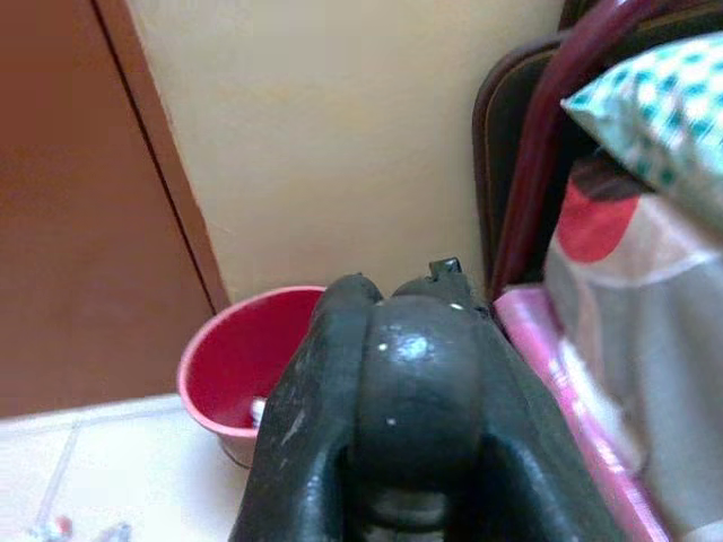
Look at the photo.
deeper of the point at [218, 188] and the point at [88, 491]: The point at [88, 491].
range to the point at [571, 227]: 0.541 m.
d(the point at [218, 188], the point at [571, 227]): 0.486 m.
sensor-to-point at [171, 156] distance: 0.646 m.
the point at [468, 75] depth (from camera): 0.613 m.
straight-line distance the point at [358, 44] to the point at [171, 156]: 0.299 m.
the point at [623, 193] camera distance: 0.460 m.
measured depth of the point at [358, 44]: 0.577 m.
